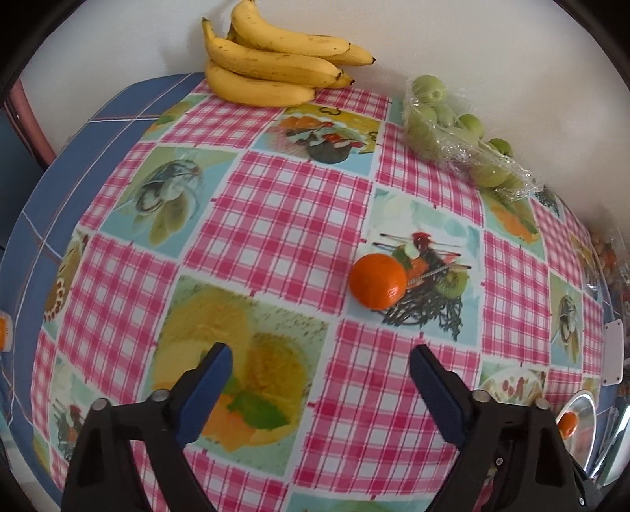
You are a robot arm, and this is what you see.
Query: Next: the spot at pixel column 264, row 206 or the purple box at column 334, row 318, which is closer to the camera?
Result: I don't see the purple box anywhere in the frame.
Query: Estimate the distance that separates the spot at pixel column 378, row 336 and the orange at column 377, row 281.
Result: 43 millimetres
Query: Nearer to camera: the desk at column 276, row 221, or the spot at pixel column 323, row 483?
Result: the spot at pixel column 323, row 483
